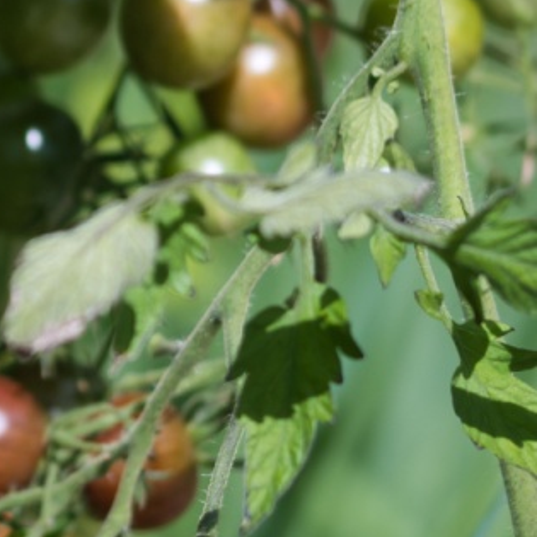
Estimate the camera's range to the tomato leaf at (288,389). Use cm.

About 45.2 cm.

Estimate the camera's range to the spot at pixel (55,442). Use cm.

About 54.4 cm.

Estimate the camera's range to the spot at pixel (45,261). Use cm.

About 40.1 cm.

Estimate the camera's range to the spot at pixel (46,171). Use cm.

About 59.6 cm.

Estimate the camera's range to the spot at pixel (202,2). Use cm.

About 57.7 cm.

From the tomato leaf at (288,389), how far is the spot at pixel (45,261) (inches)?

About 2.9 in.

